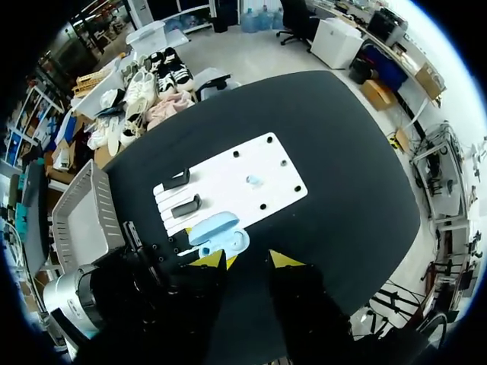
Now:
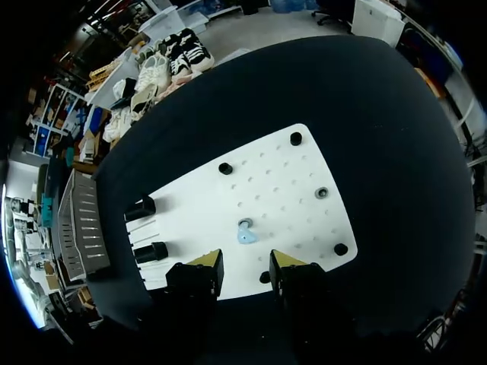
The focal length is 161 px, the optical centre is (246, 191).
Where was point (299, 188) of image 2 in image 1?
[273, 162]
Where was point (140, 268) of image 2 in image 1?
[167, 229]
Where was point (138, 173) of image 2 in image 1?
[165, 161]
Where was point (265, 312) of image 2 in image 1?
[266, 234]
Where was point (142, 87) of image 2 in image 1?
[132, 100]
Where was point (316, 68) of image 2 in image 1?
[279, 101]
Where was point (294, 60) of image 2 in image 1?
[267, 95]
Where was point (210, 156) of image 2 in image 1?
[224, 149]
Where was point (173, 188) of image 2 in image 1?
[202, 167]
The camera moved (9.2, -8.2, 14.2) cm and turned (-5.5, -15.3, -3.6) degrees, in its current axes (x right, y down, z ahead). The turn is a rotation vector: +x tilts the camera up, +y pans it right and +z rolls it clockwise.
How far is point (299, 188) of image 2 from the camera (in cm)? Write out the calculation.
Same point in image 1: (273, 162)
Lens distortion: small
Without the rotation = (273, 162) rotated by (5.5, 15.3, 3.6) degrees = (324, 146)
Shift in y = 146 - 188 = -42 px
Pixels from centre = 146 - 191 = -45 px
Depth = (focal length * move down - pixels from centre * move ahead) / shift = (161 * (-8.2) - (-45) * 14.2) / (-42) = (-1320.2 - (-639)) / (-42) = -681.2 / (-42) = 16.2 cm
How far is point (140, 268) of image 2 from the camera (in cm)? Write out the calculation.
Same point in image 1: (167, 229)
Lens distortion: too large to triangulate
Depth by eye ≈ 19.7 cm
